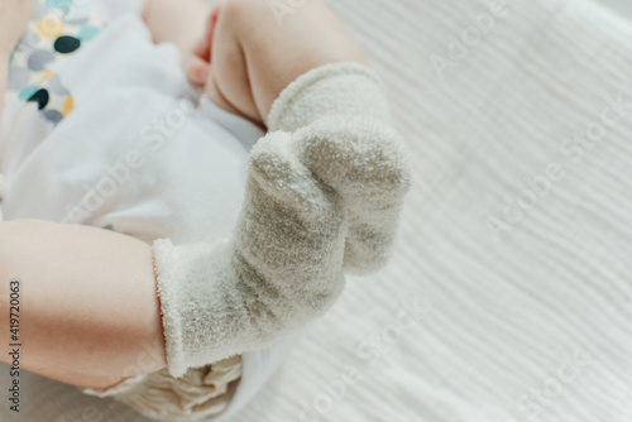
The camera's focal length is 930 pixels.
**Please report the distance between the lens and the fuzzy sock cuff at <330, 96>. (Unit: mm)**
464

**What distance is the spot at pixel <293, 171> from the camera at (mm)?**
397

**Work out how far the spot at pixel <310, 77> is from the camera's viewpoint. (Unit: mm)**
472

